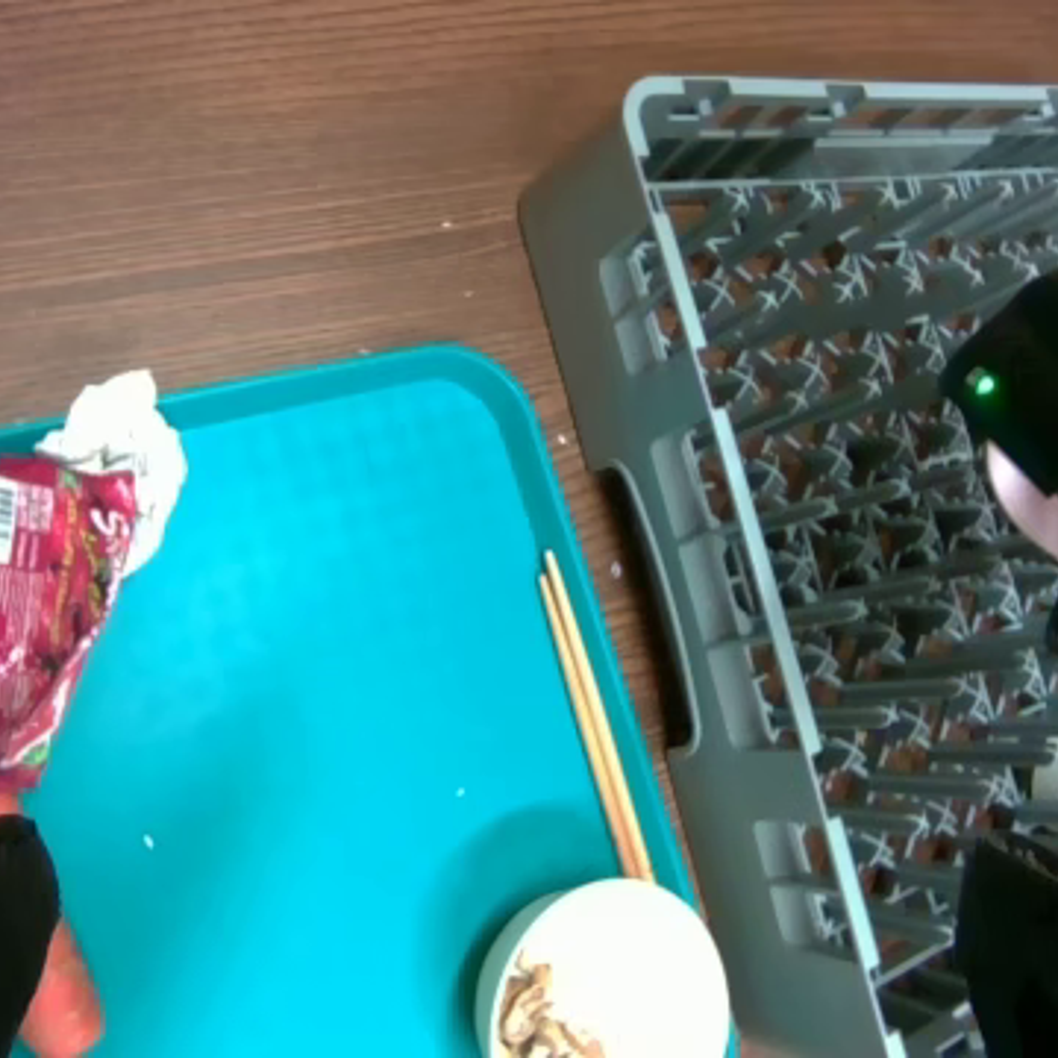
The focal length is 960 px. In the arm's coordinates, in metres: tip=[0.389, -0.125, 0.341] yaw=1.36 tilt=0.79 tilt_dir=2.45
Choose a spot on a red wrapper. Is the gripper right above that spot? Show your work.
Red wrapper: at (30, 577)
Going straight down, the gripper lands at: (159, 776)
Error right in the image ≈ -0.057 m
Error up in the image ≈ 0.076 m
Image right, in the arm's axes = (cos(yaw), sin(yaw)) = (cos(1.36), sin(1.36)) = (0.209, 0.978)
Image up, in the arm's axes = (-sin(yaw), cos(yaw)) = (-0.978, 0.209)
Move = error right × image right + error up × image up = -0.057 × (0.209, 0.978) + 0.076 × (-0.978, 0.209) = (-0.086, -0.040) m
New position = tip + move = (0.389, -0.125) + (-0.086, -0.040) = (0.303, -0.165) m
Distance to move = √((-0.086)² + (-0.040)²) = 0.095 m
Lined up (within 0.02 m)? 0.095 ≥ 0.02, so no
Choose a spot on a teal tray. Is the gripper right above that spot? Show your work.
Teal tray: at (312, 803)
Going straight down, the gripper lands at: (159, 776)
Error right in the image ≈ 0.066 m
Error up in the image ≈ -0.012 m
Image right, in the arm's axes = (cos(yaw), sin(yaw)) = (cos(1.36), sin(1.36)) = (0.209, 0.978)
Image up, in the arm's axes = (-sin(yaw), cos(yaw)) = (-0.978, 0.209)
Move = error right × image right + error up × image up = 0.066 × (0.209, 0.978) + (-0.012) × (-0.978, 0.209) = (0.026, 0.062) m
New position = tip + move = (0.389, -0.125) + (0.026, 0.062) = (0.415, -0.063) m
Distance to move = √(0.026² + 0.062²) = 0.067 m
Lined up (within 0.02 m)? 0.067 ≥ 0.02, so no
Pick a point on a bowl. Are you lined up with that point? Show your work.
Bowl: at (633, 983)
Going straight down, the gripper lands at: (159, 776)
Error right in the image ≈ 0.221 m
Error up in the image ≈ -0.097 m
Image right, in the arm's axes = (cos(yaw), sin(yaw)) = (cos(1.36), sin(1.36)) = (0.209, 0.978)
Image up, in the arm's axes = (-sin(yaw), cos(yaw)) = (-0.978, 0.209)
Move = error right × image right + error up × image up = 0.221 × (0.209, 0.978) + (-0.097) × (-0.978, 0.209) = (0.141, 0.196) m
New position = tip + move = (0.389, -0.125) + (0.141, 0.196) = (0.530, 0.071) m
Distance to move = √(0.141² + 0.196²) = 0.241 m
Lined up (within 0.02 m)? 0.241 ≥ 0.02, so no
